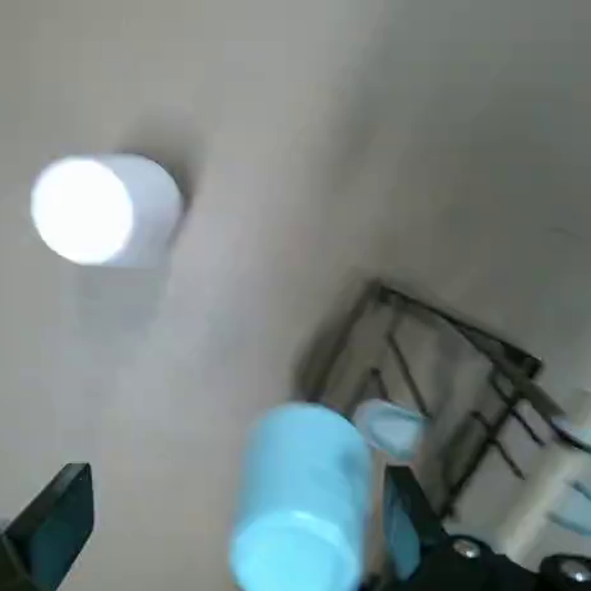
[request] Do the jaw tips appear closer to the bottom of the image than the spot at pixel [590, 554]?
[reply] Nope.
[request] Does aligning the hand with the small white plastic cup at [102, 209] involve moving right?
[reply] nope
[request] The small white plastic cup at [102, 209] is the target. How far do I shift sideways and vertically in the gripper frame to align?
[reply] Shift 8 cm to the left and 9 cm up.
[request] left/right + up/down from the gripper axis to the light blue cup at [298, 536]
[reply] The in-plane displacement from the gripper axis to the light blue cup at [298, 536] amounts to 2 cm to the right and 5 cm down.
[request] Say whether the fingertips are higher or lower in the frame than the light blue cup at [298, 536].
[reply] In the frame, the fingertips appear higher than the light blue cup at [298, 536].
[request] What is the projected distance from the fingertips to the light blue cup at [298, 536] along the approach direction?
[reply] That'd be 5 cm.
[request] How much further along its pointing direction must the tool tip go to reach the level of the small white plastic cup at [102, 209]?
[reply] Approx. 12 cm.
